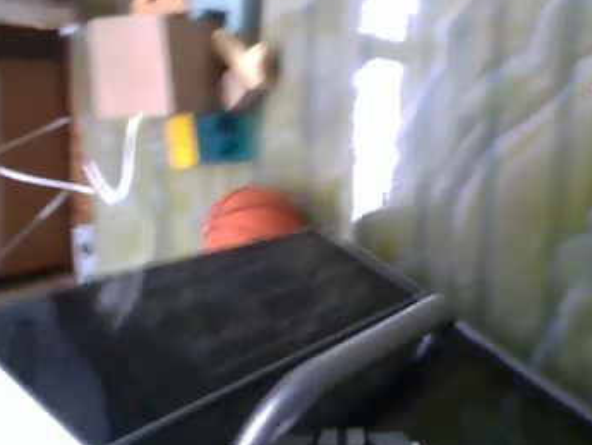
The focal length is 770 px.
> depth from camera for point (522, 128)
I'd say 0.418 metres.
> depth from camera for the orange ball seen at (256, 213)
I'd say 0.466 metres.
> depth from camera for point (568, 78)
I'd say 0.401 metres.
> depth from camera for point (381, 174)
I'd say 0.469 metres.
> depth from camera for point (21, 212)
I'd say 1.785 metres.
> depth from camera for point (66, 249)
I'd say 1.922 metres.
